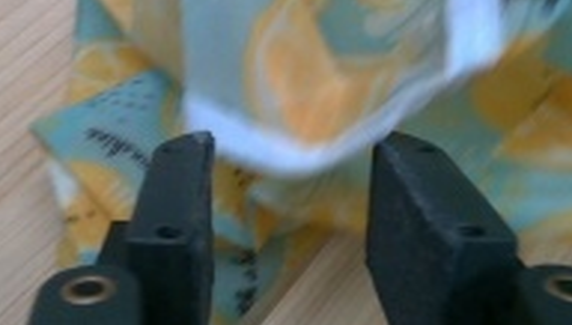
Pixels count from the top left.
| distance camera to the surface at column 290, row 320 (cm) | 15.8 |
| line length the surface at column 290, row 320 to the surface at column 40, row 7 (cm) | 13.4 |
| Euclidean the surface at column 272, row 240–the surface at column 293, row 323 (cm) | 2.1 |
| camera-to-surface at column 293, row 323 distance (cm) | 15.7 |
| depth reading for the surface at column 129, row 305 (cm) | 6.7 |
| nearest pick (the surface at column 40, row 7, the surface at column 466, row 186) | surface at column 466, row 186 |
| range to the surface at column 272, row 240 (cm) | 16.1 |
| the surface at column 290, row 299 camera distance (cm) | 16.0 |
